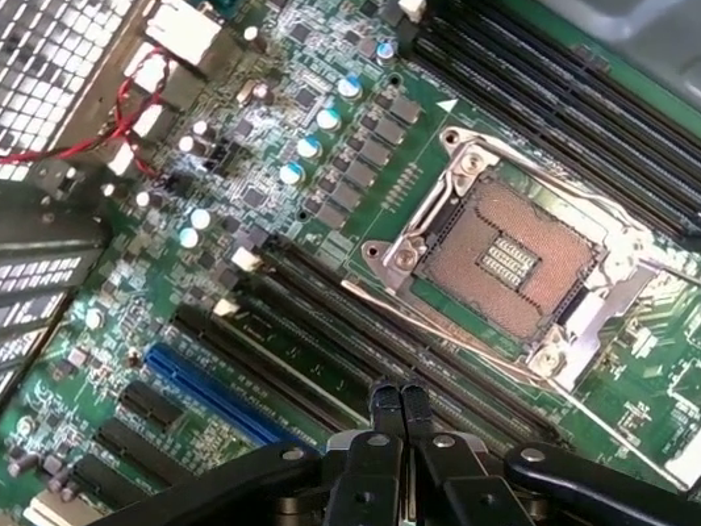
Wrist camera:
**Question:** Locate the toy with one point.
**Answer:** not visible

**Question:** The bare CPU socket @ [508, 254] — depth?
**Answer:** 20.8 cm

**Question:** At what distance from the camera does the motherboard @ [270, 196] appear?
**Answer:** 21.5 cm

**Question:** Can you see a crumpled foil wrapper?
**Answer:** no

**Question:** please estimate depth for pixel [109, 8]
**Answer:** 16.9 cm

